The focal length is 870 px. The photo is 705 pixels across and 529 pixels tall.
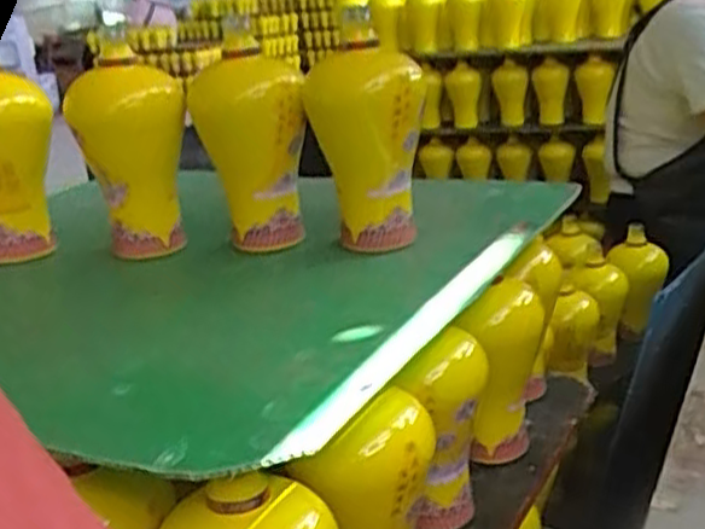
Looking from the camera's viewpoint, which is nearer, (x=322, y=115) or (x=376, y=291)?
(x=376, y=291)

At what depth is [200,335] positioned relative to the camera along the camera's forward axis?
61.5cm

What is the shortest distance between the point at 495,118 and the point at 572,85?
319mm

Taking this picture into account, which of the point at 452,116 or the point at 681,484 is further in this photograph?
the point at 452,116

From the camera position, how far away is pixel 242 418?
0.495 m

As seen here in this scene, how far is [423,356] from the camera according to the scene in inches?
27.05

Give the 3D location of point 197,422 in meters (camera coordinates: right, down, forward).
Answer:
(-0.088, 0.089, 0.492)

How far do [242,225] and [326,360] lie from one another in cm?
24.7

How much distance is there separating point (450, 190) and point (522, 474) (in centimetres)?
28.2

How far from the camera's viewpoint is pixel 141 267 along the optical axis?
0.756m

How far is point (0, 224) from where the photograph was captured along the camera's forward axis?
78.1 cm

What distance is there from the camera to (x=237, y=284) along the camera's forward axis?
709 millimetres

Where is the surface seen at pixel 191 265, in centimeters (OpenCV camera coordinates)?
(-14.2, 0.1, 76.8)

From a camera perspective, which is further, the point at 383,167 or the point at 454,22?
the point at 454,22

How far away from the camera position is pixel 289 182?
29.26 inches

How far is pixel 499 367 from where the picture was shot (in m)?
0.777

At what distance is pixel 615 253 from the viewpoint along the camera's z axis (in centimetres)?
136.3

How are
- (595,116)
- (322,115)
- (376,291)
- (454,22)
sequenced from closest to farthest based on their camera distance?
(376,291) → (322,115) → (595,116) → (454,22)

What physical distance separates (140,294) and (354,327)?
20.3 cm

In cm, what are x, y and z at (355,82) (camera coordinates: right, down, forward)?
(0.2, -14.1, 67.5)

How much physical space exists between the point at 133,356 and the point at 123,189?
0.696 ft

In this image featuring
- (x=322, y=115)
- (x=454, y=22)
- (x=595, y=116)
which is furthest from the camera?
(x=454, y=22)

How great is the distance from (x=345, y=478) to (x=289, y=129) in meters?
0.290
